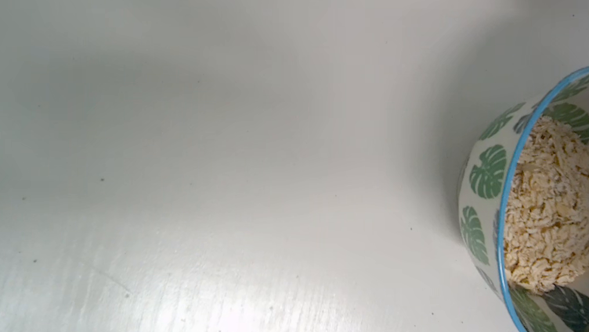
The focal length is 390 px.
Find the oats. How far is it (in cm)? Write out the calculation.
Location: (548, 209)
Endpoints: (536, 294), (574, 131)
Apparent size = sqrt((574 - 536)**2 + (294 - 131)**2) = 167 px
True size ~ 8.1 cm
Distance = focal length * true size / apparent size = 390 * 8.1 / 167 = 18.9 cm
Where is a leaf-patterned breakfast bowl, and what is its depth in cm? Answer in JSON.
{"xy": [482, 172], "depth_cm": 16.9}
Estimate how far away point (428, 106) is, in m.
0.198
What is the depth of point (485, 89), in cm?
21.4
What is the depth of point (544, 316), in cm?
19.2
